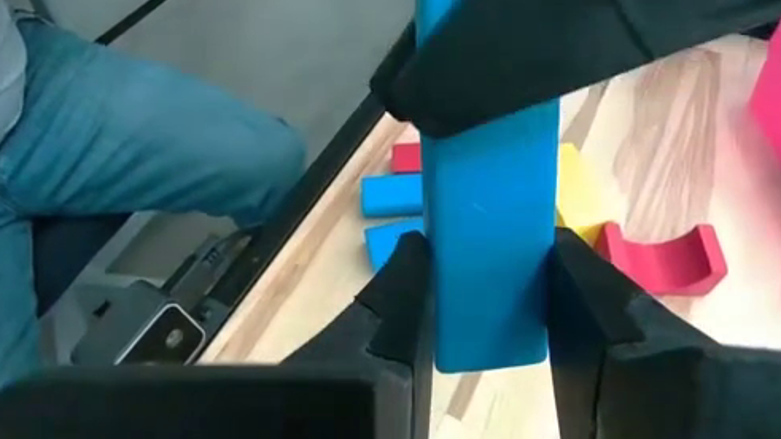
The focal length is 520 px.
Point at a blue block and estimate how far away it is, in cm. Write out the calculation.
Pixel: (490, 166)
Edges: (428, 236), (552, 236)
Size in the image = 552 − 428 = 124 px
True size ≈ 2.3 cm
Depth = focal length × true size ÷ size in the image = 520 × 2.3 ÷ 124 = 9.6 cm
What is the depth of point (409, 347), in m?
0.064
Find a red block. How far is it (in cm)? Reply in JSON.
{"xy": [676, 266], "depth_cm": 28.8}
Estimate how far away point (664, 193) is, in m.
0.334
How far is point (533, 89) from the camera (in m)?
0.081
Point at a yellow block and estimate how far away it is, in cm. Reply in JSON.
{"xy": [581, 207], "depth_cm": 29.7}
